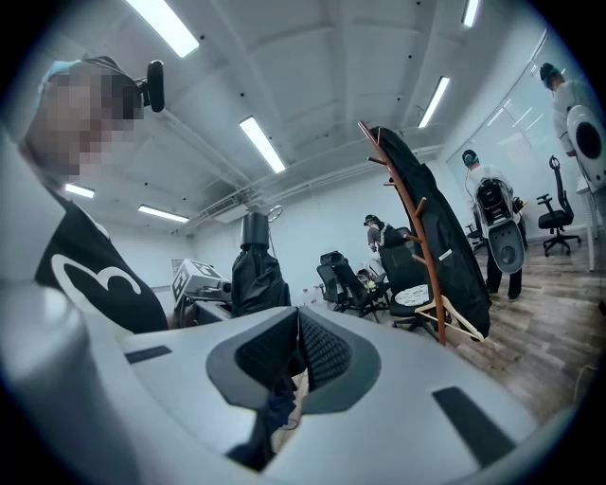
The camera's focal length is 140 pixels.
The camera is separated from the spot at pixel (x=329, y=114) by 7.9 feet.
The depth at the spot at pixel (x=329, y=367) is 0.2 feet.
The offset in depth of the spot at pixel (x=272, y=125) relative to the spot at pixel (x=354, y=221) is -3.2 feet.
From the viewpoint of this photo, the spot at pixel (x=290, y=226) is 11.9 feet away.
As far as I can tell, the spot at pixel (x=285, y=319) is 0.3 feet from the camera.
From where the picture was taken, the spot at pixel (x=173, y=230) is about 12.2 feet away.
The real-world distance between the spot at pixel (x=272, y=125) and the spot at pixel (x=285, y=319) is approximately 10.7 feet.
